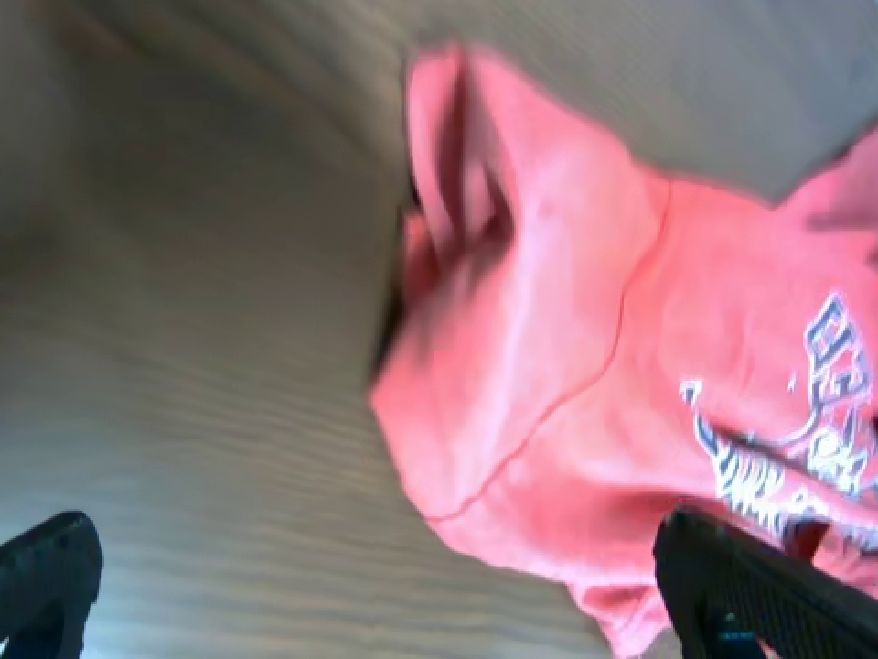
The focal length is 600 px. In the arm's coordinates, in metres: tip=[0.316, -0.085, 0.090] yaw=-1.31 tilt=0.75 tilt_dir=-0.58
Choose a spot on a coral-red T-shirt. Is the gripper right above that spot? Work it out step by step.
Coral-red T-shirt: pixel (615, 367)
Where the gripper would land: (185, 445)
Gap right in the image ≈ 0.189 m
Gap up in the image ≈ 0.022 m
Image right, in the arm's axes = (cos(yaw), sin(yaw)) = (cos(-1.31), sin(-1.31)) = (0.258, -0.966)
Image up, in the arm's axes = (-sin(yaw), cos(yaw)) = (0.966, 0.258)
Move = gap right × image right + gap up × image up = 0.189 × (0.258, -0.966) + 0.022 × (0.966, 0.258) = (0.070, -0.177) m
Goal = tip + move = (0.316, -0.085) + (0.070, -0.177) = (0.386, -0.262) m
Length of the move = √(0.070² + (-0.177)²) = 0.190 m
Lined up (within 0.02 m)? 0.190 ≥ 0.02, so no
